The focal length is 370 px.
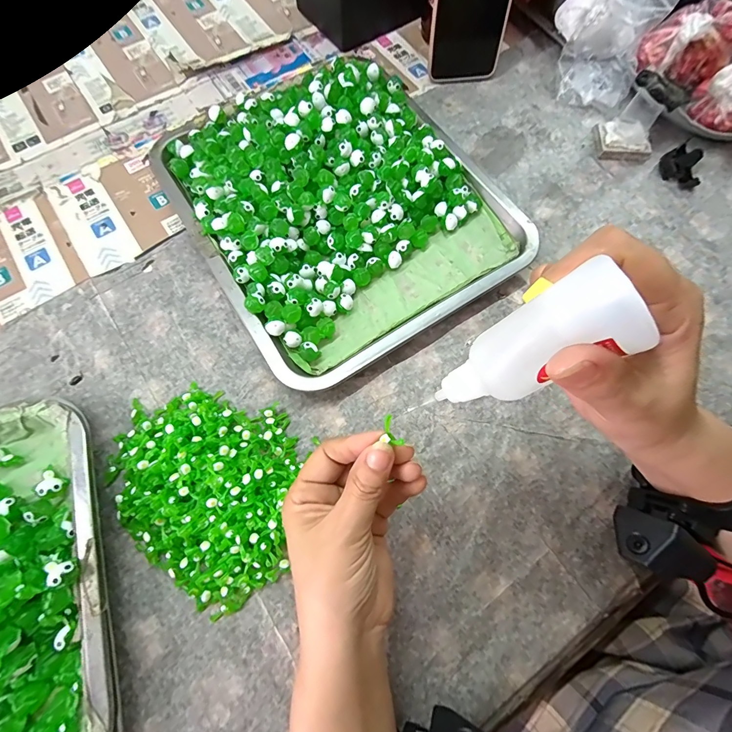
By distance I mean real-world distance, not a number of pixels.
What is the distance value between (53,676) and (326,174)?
40.5 centimetres

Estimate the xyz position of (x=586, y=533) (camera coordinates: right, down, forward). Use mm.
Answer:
(158, 120, 261)

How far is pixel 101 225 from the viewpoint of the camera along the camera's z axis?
0.352m

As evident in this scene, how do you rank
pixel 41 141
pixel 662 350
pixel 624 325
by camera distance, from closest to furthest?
pixel 624 325 → pixel 662 350 → pixel 41 141

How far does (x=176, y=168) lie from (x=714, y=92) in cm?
53.5

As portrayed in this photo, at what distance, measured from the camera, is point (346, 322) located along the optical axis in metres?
0.319

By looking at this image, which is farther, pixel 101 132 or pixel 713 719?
pixel 101 132

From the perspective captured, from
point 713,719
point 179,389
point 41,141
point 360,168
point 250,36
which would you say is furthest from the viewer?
point 250,36

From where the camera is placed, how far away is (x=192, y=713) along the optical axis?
0.230 m

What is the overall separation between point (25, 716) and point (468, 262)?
0.441 metres

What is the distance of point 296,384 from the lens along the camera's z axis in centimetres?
28.2

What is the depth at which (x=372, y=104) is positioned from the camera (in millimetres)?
341

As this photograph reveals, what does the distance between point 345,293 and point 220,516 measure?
0.195 metres

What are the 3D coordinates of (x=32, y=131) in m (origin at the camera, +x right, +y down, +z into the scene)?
(-0.353, -0.249, 0.388)

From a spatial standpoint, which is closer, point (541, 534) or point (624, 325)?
point (624, 325)

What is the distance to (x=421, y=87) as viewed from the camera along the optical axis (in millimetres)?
415

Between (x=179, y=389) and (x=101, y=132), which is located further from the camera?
(x=101, y=132)

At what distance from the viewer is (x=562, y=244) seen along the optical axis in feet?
1.135

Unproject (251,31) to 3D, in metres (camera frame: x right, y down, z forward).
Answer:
(-0.139, -0.405, 0.442)

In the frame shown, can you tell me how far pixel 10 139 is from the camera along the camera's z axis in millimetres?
383

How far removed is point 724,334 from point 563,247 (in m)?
0.150

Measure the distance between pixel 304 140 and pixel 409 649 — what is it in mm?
409

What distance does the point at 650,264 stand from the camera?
0.430 feet
